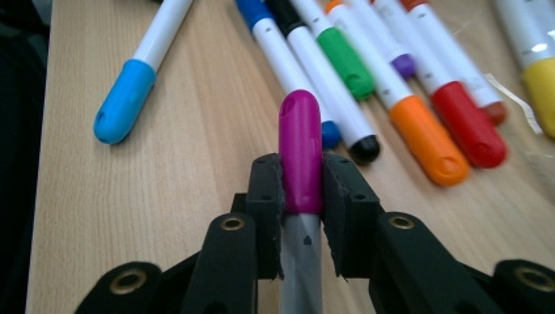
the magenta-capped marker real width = 1.6 centimeters
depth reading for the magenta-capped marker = 10.0 centimeters
